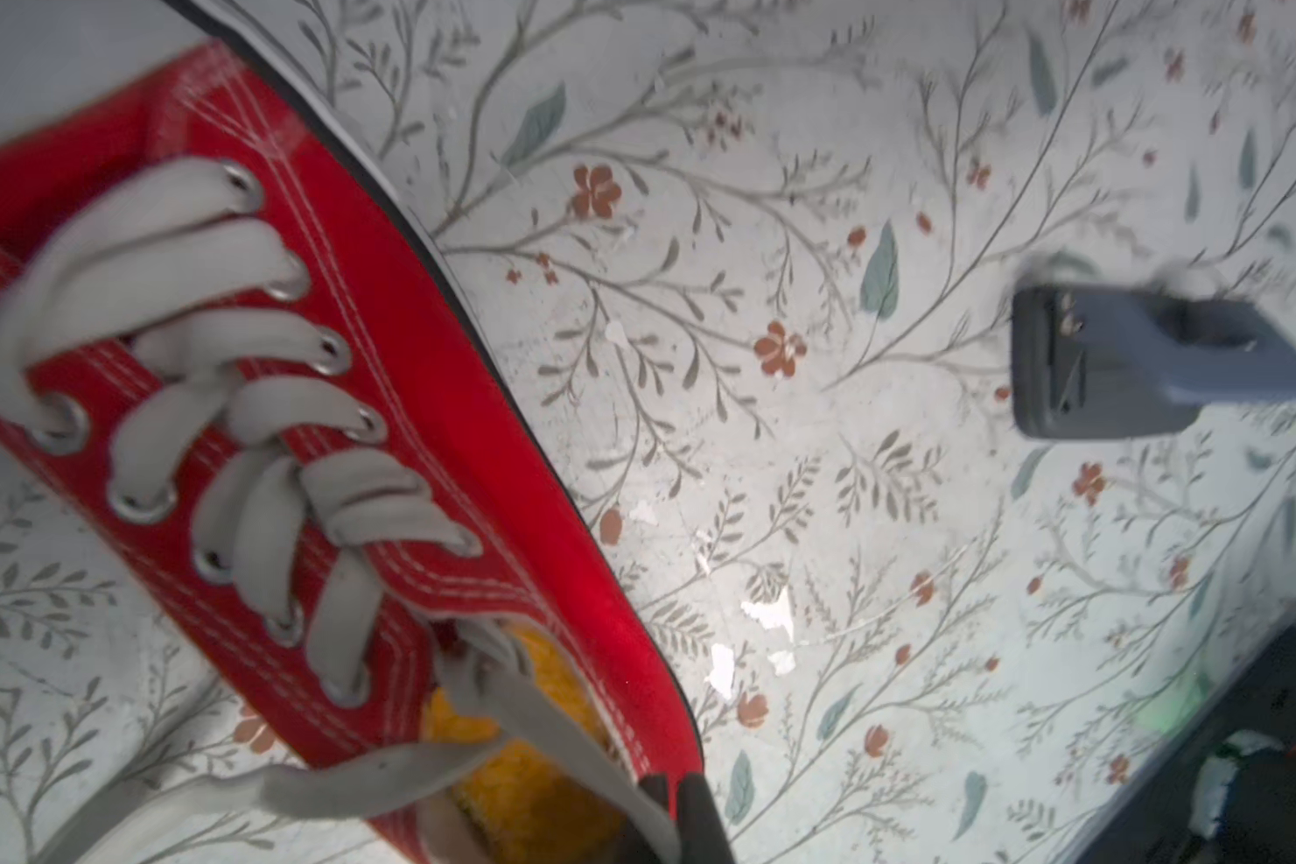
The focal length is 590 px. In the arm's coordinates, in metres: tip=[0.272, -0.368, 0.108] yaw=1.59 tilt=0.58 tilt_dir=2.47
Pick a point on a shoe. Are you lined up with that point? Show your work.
Shoe: at (170, 297)
Going straight down, the gripper lands at: (553, 641)
Offset right in the image ≈ -0.075 m
Offset up in the image ≈ 0.078 m
Image right, in the arm's axes = (cos(yaw), sin(yaw)) = (cos(1.59), sin(1.59)) = (-0.019, 1.000)
Image up, in the arm's axes = (-sin(yaw), cos(yaw)) = (-1.000, -0.019)
Move = offset right × image right + offset up × image up = -0.075 × (-0.019, 1.000) + 0.078 × (-1.000, -0.019) = (-0.077, -0.076) m
Goal = tip + move = (0.272, -0.368) + (-0.077, -0.076) = (0.195, -0.444) m
Length of the move = √((-0.077)² + (-0.076)²) = 0.108 m
Lined up (within 0.02 m)? 0.108 ≥ 0.02, so no
